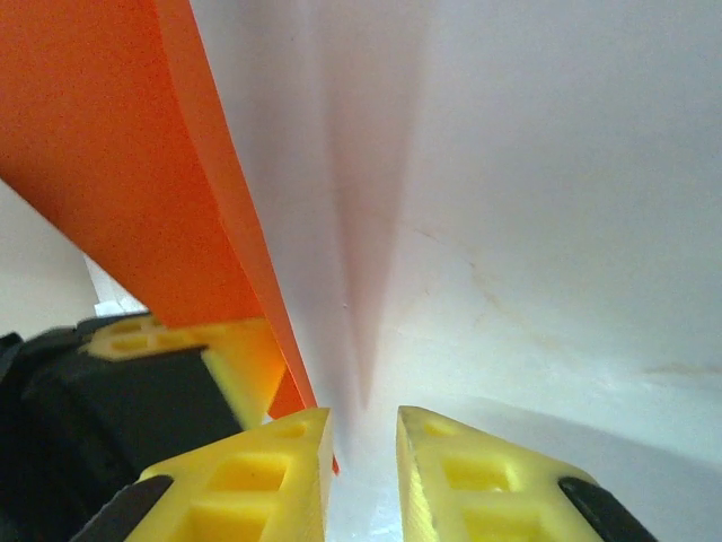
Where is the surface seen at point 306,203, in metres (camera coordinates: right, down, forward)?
(-0.020, -0.025, 0.167)

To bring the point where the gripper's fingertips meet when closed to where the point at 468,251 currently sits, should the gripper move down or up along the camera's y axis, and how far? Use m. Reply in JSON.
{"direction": "up", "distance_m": 0.039}

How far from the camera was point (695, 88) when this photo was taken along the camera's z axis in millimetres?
74

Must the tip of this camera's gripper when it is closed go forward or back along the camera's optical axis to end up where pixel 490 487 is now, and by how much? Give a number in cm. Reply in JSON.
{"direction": "back", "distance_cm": 2.1}

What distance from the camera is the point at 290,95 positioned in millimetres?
154

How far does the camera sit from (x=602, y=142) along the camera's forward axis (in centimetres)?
8.6

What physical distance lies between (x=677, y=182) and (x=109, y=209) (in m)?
0.137

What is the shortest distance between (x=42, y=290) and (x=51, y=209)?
550 millimetres

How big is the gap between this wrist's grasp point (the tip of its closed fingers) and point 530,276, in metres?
0.053

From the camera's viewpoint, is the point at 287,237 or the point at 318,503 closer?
the point at 318,503

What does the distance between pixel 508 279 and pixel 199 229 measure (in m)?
0.091

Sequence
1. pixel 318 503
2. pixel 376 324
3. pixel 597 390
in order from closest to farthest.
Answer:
pixel 318 503 → pixel 597 390 → pixel 376 324

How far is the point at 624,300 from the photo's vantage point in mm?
92

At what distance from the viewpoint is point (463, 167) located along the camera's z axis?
11.1 cm

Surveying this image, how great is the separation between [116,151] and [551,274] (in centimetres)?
11.6

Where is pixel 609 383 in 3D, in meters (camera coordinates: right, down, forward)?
(0.057, 0.025, 0.099)

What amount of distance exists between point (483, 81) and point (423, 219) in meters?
0.039

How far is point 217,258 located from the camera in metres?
0.141

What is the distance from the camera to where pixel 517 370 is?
0.117 m

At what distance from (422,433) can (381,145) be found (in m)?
0.083

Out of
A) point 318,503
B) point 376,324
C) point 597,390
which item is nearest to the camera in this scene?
point 318,503

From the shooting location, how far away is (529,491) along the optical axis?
0.060 metres

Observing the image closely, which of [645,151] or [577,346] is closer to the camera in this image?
[645,151]

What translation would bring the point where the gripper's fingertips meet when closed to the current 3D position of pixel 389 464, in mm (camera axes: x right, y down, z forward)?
(11, 44, 83)

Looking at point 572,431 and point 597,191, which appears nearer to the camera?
point 597,191

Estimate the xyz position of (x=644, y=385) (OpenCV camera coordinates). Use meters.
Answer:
(0.061, 0.024, 0.094)

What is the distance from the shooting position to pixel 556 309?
10.4 cm
